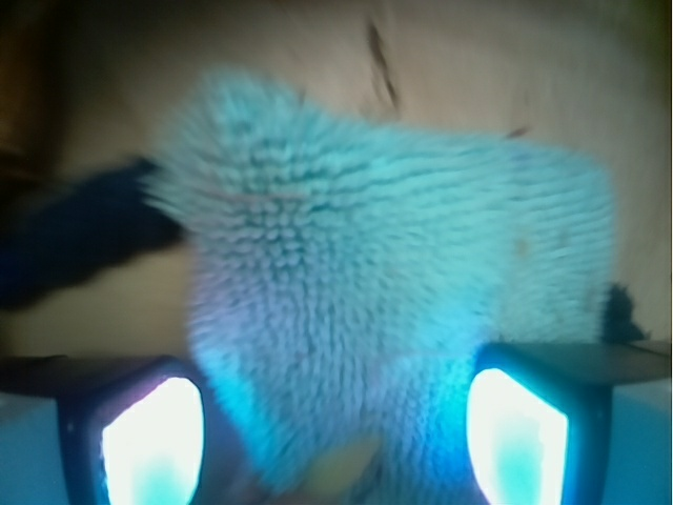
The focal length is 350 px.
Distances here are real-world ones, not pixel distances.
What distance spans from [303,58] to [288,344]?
2.61 inches

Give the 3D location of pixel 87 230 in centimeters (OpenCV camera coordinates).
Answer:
(-5.2, -0.6, 7.5)

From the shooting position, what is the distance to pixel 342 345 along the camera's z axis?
0.080 meters

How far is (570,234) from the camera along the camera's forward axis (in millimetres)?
83

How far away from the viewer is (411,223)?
0.268 ft

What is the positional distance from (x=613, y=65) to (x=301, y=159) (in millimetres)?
82

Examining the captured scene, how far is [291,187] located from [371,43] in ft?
0.129

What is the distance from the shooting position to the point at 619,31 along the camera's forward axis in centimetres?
7.5

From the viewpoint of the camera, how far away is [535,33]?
0.078 m

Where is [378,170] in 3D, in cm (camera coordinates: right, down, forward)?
(1.4, -2.0, 8.0)

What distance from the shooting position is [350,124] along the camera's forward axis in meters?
0.080

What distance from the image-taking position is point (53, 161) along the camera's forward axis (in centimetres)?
7.2

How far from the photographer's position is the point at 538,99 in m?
0.081

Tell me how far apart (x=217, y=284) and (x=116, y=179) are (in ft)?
0.107

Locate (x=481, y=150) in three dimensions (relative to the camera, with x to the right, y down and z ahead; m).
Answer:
(0.039, -0.025, 0.081)

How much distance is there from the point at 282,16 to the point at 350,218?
50 millimetres

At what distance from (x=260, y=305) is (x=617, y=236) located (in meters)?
0.091

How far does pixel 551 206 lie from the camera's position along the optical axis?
82 millimetres
